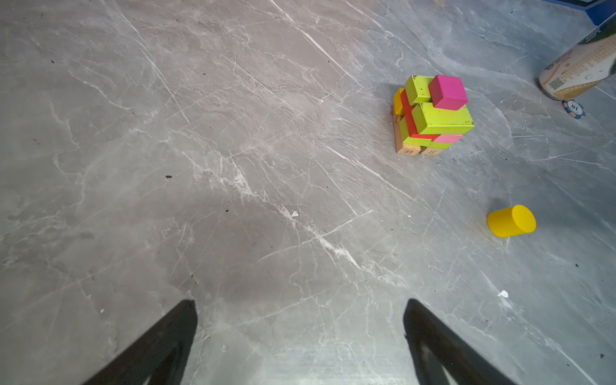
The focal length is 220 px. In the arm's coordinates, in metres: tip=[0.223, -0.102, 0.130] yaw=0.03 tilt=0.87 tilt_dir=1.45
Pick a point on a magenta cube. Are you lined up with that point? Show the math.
Magenta cube: pixel (448, 92)
Going straight down, the gripper lands at: (275, 298)
Error right in the picture ≈ 0.168 m
Error up in the picture ≈ 0.184 m
Picture right, in the arm's axes = (cos(yaw), sin(yaw)) = (cos(0.03), sin(0.03)) = (1.000, 0.030)
Picture up, in the arm's axes = (-sin(yaw), cos(yaw)) = (-0.030, 1.000)
Move = error right · picture right + error up · picture up = 0.168 · (1.000, 0.030) + 0.184 · (-0.030, 1.000) = (0.162, 0.189) m
Goal = tip + move = (0.223, -0.102) + (0.162, 0.189) = (0.385, 0.087) m
Length of the move = √(0.162² + 0.189²) = 0.249 m
Lined up (within 0.02 m)? 0.249 ≥ 0.02, so no
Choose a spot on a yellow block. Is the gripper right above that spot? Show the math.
Yellow block: pixel (512, 221)
Going straight down, the gripper lands at: (275, 298)
Error right in the picture ≈ 0.259 m
Error up in the picture ≈ 0.070 m
Picture right, in the arm's axes = (cos(yaw), sin(yaw)) = (cos(0.03), sin(0.03)) = (1.000, 0.030)
Picture up, in the arm's axes = (-sin(yaw), cos(yaw)) = (-0.030, 1.000)
Move = error right · picture right + error up · picture up = 0.259 · (1.000, 0.030) + 0.070 · (-0.030, 1.000) = (0.257, 0.078) m
Goal = tip + move = (0.223, -0.102) + (0.257, 0.078) = (0.480, -0.024) m
Length of the move = √(0.257² + 0.078²) = 0.269 m
Lined up (within 0.02 m)? 0.269 ≥ 0.02, so no
